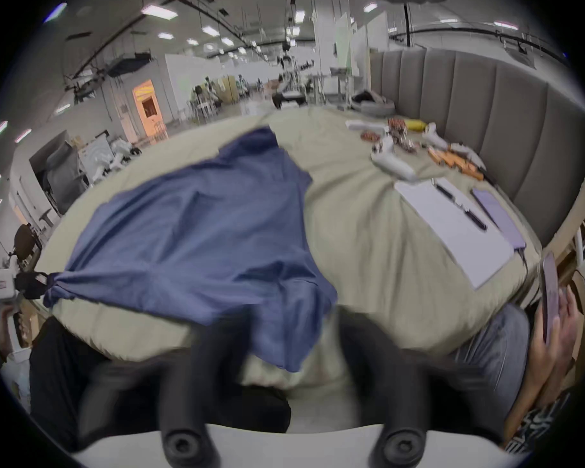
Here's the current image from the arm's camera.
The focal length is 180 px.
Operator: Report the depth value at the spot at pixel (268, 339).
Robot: Approx. 5.2 in
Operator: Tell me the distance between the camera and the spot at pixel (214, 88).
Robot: Approx. 188.7 in
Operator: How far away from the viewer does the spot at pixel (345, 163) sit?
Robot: Approx. 13.2 in
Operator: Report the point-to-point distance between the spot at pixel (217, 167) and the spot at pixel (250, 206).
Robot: Approx. 7.4 in
